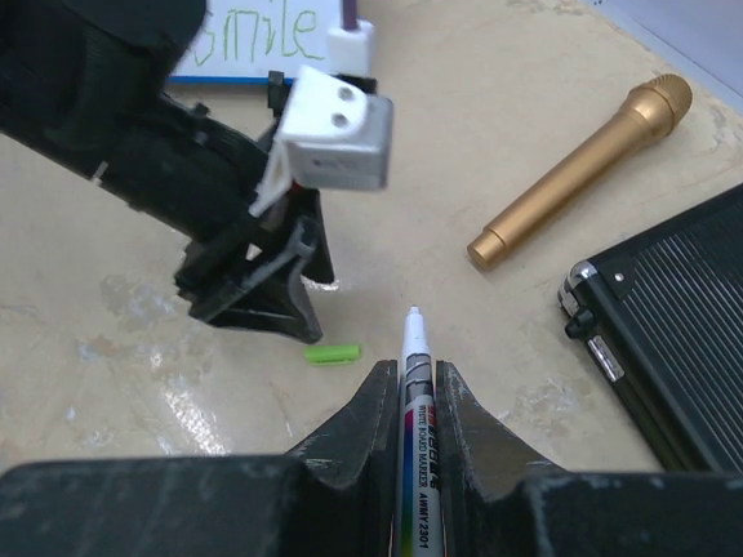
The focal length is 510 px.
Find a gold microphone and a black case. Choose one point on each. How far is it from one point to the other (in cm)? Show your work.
Gold microphone: at (654, 105), depth ≈ 40.9 cm
Black case: at (698, 316), depth ≈ 32.6 cm
Offset in the image plane ≈ 17.2 cm
Depth offset = 40.9 - 32.6 = 8.3 cm
Distance = √(offset in the image plane² + depth offset²) = √(17.2² + 8.3²) = 19.1 cm
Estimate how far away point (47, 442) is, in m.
0.37
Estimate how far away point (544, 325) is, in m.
0.39
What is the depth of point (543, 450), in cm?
36.2
